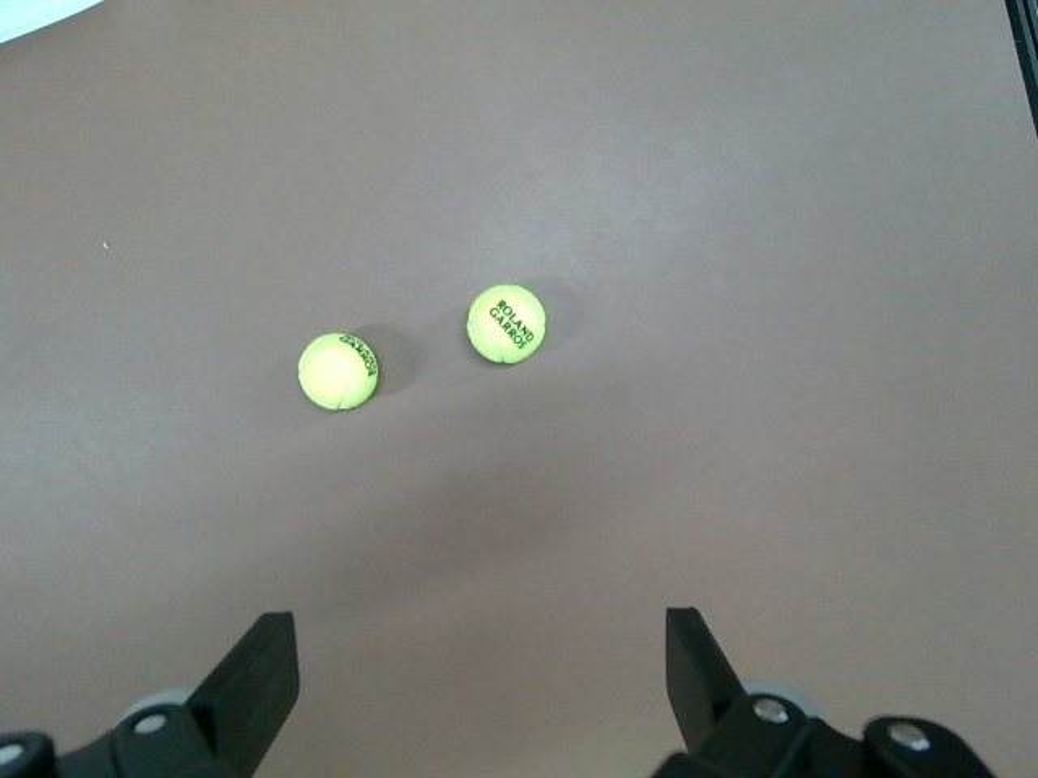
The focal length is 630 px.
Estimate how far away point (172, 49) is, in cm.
55.5
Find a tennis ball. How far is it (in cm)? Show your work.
Location: (336, 363)
Endpoints: (299, 371), (378, 371)
Span in the image = 378 − 299 = 79 px
Real span ≈ 6.7 cm
Depth = focal length × real span / span in the image = 630 × 6.7 / 79 = 53.4 cm
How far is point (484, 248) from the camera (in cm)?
57.8
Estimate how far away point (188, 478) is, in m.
0.60
